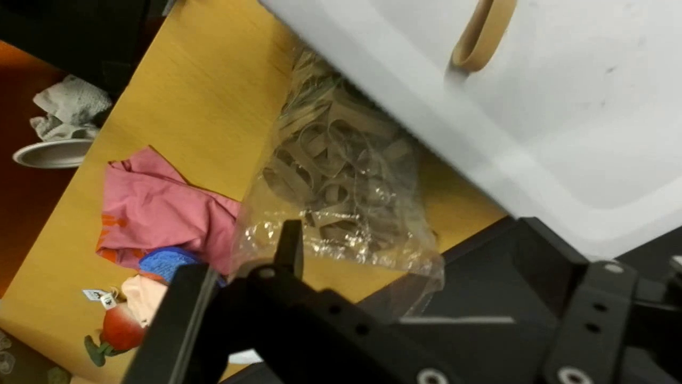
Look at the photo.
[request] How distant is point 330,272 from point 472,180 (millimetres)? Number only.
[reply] 363
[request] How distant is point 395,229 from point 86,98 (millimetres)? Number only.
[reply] 671
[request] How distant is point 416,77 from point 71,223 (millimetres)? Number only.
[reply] 596
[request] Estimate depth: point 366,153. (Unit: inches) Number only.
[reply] 11.6
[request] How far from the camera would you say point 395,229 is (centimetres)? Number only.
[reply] 25.0
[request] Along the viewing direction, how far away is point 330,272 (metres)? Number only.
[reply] 0.615
